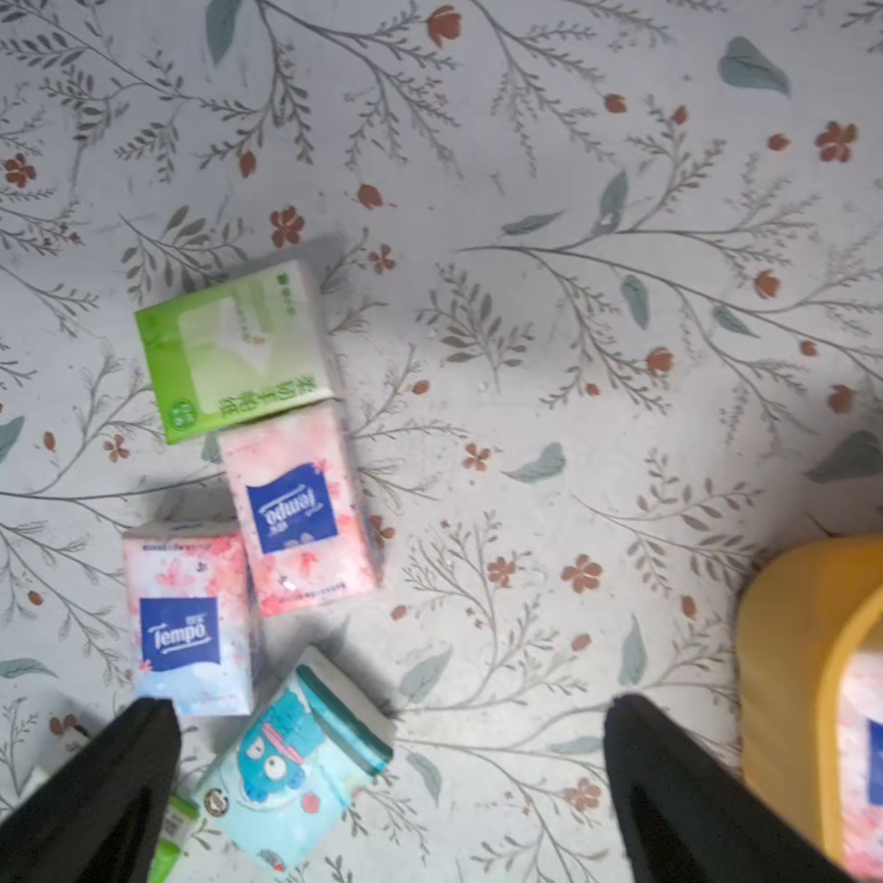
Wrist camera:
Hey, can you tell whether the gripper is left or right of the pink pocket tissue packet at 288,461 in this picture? right
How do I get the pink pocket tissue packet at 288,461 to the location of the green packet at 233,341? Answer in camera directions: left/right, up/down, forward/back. left 0.9 inches, then up 1.8 inches, then back 0.0 inches
